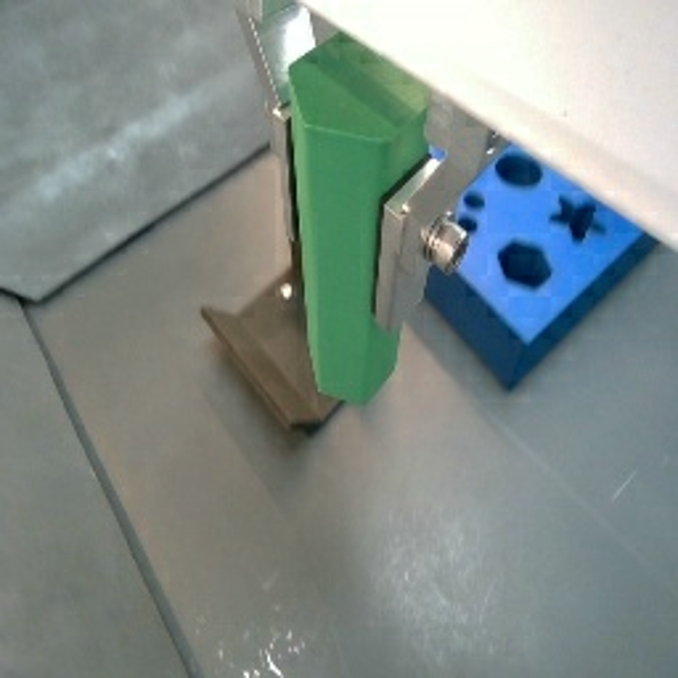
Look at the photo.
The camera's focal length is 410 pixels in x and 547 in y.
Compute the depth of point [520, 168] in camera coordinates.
About 41 centimetres.
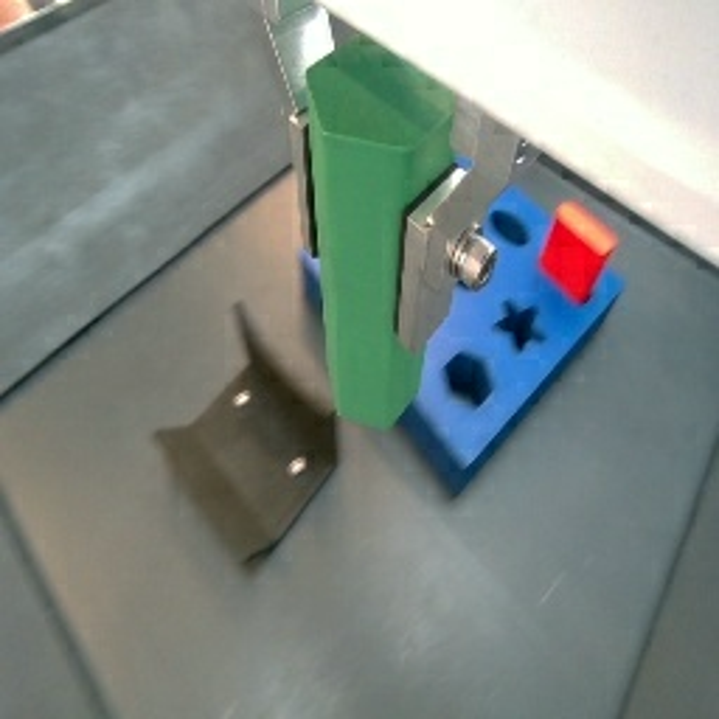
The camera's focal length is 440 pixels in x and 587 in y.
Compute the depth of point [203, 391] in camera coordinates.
About 43 centimetres.
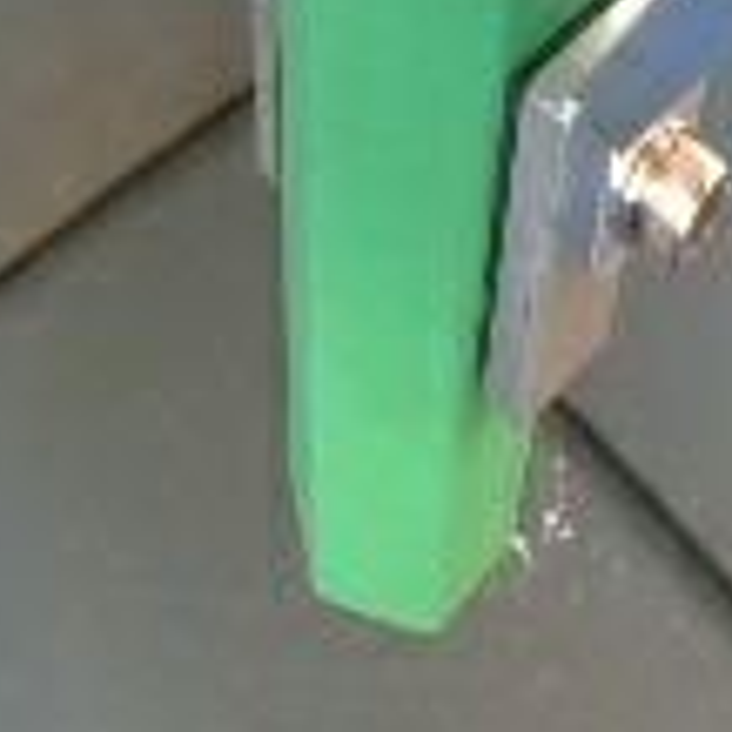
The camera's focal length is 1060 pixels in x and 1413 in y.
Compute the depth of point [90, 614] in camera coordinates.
About 32 centimetres.
